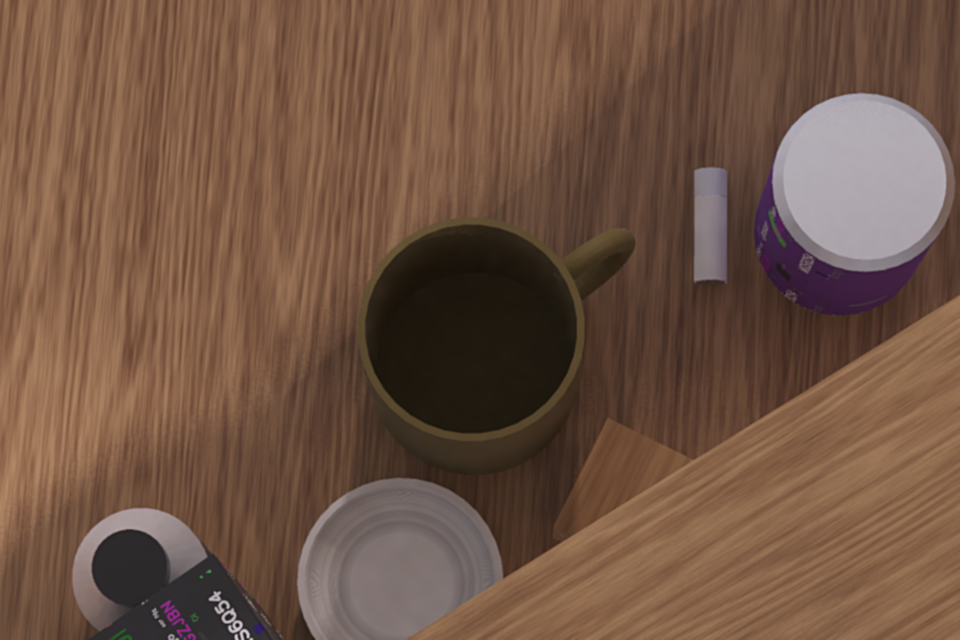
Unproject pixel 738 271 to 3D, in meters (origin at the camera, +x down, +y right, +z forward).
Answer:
(-0.021, 0.113, 1.398)

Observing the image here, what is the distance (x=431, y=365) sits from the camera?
54.64 inches

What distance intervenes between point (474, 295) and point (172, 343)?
0.439ft

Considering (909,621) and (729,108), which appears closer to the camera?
(909,621)

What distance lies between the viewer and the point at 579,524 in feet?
4.379

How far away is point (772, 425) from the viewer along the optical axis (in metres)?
0.867

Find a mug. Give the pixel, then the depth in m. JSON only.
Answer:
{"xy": [479, 339], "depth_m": 1.390}

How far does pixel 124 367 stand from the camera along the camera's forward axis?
1393 mm

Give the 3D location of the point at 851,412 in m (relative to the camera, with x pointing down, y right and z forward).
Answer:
(0.025, 0.101, 0.868)

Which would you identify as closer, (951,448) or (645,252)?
(951,448)

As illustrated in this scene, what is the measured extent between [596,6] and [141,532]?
331 mm

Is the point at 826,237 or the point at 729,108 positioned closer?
the point at 826,237

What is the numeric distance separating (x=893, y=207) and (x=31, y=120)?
389 millimetres

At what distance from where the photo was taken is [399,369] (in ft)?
4.553

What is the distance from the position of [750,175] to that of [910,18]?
10.1 centimetres

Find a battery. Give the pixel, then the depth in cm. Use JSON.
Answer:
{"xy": [710, 226], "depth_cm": 138.7}

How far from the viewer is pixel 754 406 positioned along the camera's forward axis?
1387mm

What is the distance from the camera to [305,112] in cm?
141.3

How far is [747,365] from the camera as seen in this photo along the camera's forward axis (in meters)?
1.391
